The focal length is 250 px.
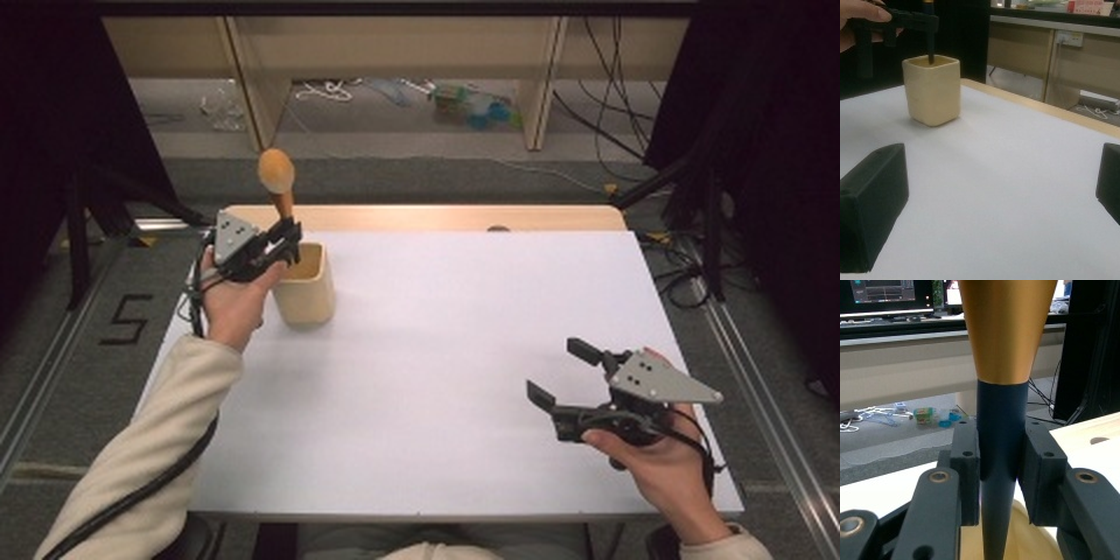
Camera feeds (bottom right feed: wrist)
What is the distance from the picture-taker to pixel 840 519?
0.188ft

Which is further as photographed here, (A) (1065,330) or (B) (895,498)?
(A) (1065,330)

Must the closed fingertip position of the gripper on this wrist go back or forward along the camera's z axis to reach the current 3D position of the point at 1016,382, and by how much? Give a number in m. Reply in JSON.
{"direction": "back", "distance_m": 0.032}

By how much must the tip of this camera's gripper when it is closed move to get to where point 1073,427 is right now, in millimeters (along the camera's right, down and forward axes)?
(178, 9, 392)

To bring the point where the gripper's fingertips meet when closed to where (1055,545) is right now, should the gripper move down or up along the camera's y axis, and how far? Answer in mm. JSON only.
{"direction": "down", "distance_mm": 50}

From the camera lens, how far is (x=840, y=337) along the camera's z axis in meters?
0.796

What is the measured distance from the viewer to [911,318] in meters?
1.651

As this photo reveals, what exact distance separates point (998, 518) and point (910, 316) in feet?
5.792

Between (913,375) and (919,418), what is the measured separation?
53.3 centimetres

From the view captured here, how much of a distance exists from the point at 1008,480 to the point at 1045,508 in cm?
2.1

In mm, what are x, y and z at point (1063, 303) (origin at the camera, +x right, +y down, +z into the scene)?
(601, -837, 1822)

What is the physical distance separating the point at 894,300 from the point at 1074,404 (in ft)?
4.205

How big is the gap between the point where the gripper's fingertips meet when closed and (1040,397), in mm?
1867

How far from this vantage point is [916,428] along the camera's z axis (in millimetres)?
1849

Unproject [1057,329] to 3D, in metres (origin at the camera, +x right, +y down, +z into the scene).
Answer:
(0.507, -0.591, 1.656)

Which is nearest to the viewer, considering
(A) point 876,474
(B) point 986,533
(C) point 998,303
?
(C) point 998,303

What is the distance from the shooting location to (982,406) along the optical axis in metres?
0.087

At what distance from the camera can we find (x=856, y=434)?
1.773 metres

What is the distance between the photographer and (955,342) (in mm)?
1451

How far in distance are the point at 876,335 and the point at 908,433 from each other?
1.053 metres

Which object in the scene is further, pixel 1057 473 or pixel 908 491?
pixel 908 491

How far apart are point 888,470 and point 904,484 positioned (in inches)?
45.67

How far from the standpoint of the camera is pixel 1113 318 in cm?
118.5

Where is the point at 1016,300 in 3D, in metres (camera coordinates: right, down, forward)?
(0.009, -0.030, 0.064)

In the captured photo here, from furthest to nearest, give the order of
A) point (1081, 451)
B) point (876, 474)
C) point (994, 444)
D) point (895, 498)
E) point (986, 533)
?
1. point (876, 474)
2. point (1081, 451)
3. point (895, 498)
4. point (986, 533)
5. point (994, 444)

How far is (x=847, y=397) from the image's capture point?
1.339m

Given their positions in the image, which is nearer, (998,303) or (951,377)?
(998,303)
